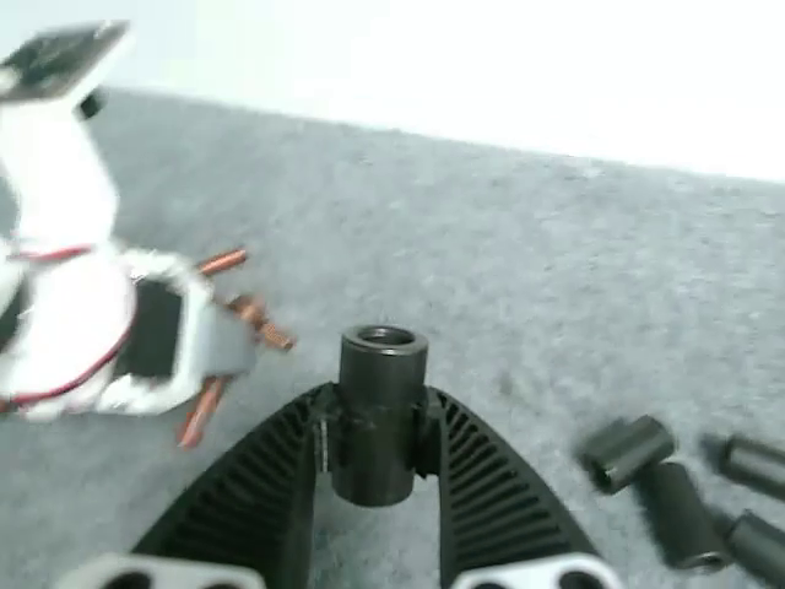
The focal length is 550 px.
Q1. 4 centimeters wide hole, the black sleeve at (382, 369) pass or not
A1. Yes.

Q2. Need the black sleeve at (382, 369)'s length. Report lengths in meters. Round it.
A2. It's 0.04 meters long.

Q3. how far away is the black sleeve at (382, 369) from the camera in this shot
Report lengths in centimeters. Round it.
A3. Depth: 11 centimeters.

